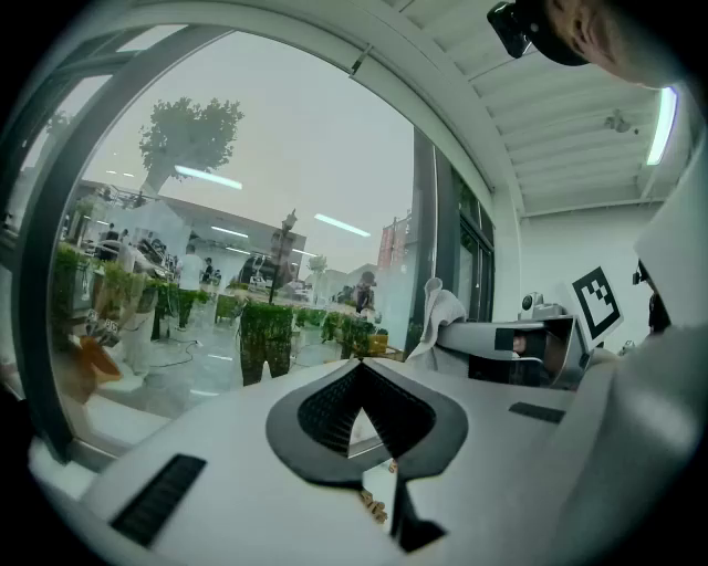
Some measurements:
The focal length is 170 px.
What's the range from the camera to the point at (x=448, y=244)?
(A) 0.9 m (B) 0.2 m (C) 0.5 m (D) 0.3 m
A

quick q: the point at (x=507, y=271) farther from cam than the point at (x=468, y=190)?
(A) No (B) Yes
B

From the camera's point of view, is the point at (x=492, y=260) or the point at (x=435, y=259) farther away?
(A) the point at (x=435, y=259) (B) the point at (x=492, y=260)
B

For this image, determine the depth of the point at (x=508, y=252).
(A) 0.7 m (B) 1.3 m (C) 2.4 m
B

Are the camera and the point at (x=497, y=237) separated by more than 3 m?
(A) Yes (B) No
B

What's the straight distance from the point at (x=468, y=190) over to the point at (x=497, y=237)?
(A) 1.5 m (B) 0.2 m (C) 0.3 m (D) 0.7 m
D

